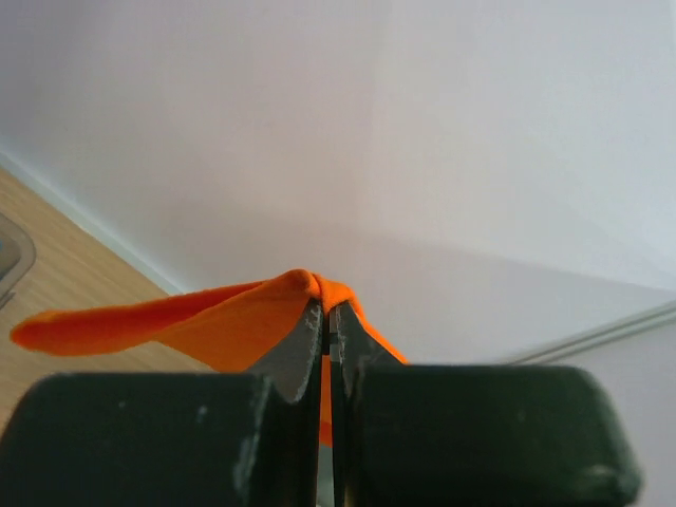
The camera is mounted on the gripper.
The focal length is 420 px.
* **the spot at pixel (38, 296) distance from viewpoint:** 61.1 centimeters
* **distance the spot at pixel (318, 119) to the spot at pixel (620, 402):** 88.5 centimeters
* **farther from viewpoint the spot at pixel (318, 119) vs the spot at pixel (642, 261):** The spot at pixel (642, 261)
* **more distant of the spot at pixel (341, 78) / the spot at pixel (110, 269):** The spot at pixel (110, 269)
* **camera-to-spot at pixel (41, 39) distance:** 57.5 centimeters
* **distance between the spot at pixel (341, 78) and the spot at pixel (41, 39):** 42.4 centimeters
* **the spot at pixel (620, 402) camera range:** 90.6 centimeters
